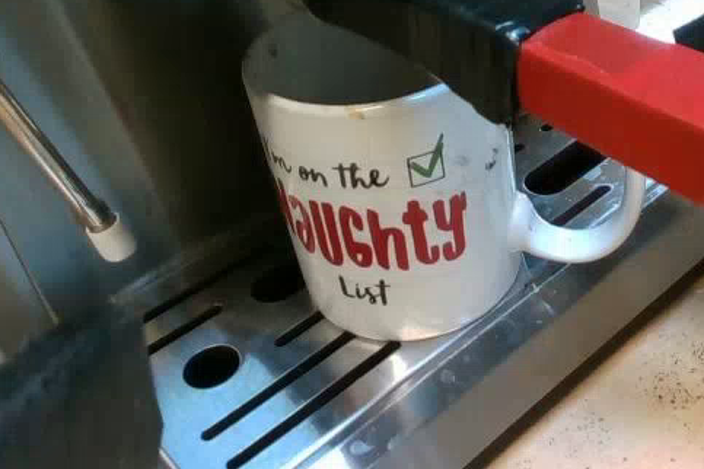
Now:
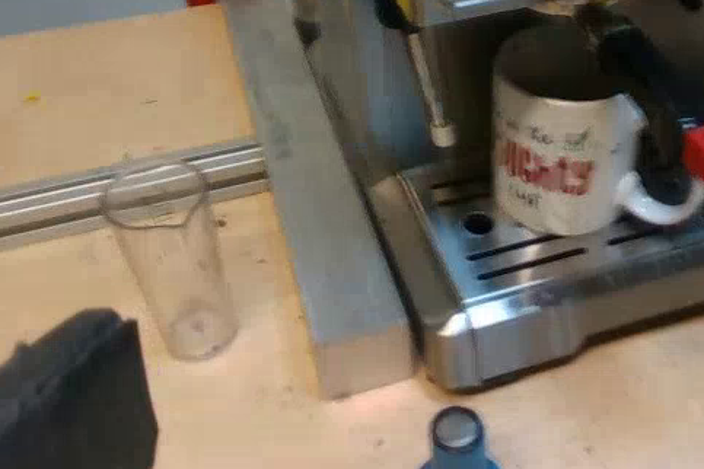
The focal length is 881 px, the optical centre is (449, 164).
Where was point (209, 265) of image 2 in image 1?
out of view
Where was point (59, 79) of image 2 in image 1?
out of view
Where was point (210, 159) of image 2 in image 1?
out of view
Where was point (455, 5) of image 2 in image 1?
out of view
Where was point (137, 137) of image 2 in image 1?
out of view
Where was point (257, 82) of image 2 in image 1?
out of view
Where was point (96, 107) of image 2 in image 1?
out of view
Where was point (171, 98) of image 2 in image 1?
out of view
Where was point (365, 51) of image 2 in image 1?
out of view
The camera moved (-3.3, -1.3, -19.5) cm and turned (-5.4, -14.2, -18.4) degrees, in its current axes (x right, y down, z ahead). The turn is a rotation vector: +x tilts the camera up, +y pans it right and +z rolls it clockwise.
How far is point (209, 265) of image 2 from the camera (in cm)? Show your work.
In image 1: out of view, so can't triangulate
Depth by eye ≈ 47.3 cm
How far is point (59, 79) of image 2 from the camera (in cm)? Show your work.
In image 1: out of view, so can't triangulate
Depth by eye ≈ 71.6 cm
